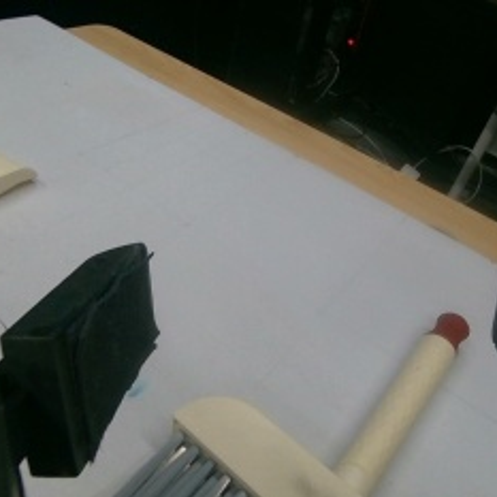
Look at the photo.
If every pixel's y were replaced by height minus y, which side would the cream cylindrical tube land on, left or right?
right
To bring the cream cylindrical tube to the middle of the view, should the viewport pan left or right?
right
